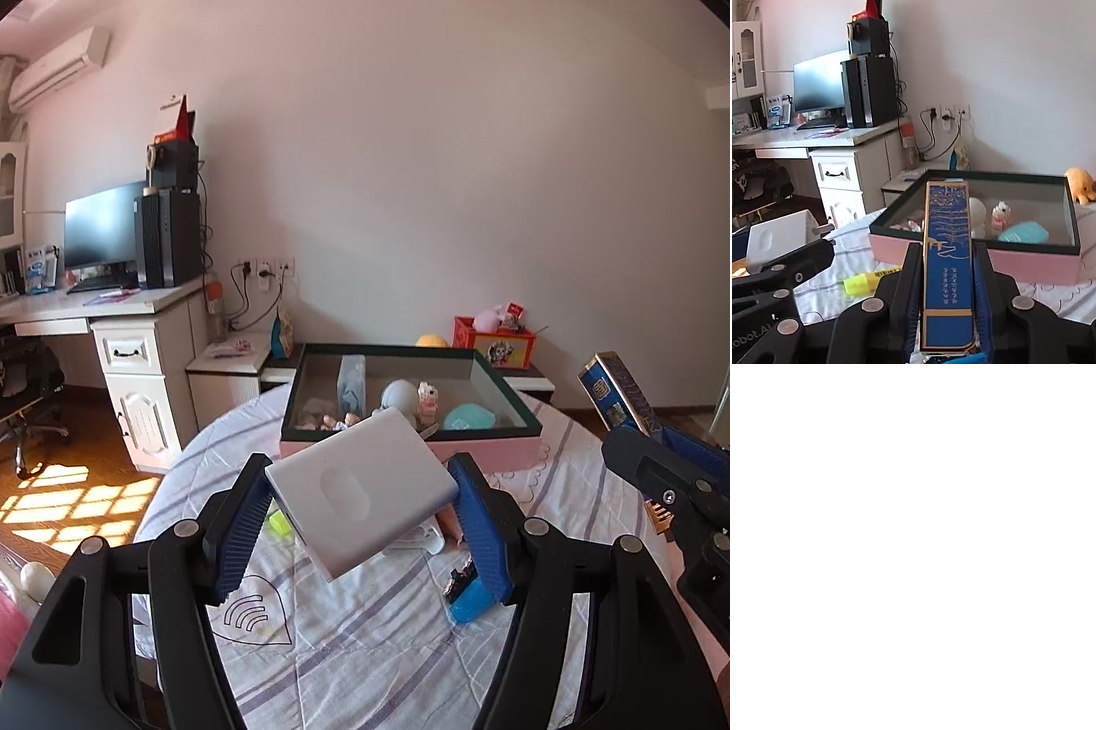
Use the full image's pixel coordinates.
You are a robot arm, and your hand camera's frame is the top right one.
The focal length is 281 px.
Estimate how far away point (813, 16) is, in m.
1.64
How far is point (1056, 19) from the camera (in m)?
1.18
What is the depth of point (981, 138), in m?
1.55
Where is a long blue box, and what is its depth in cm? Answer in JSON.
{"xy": [947, 262], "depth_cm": 10.4}
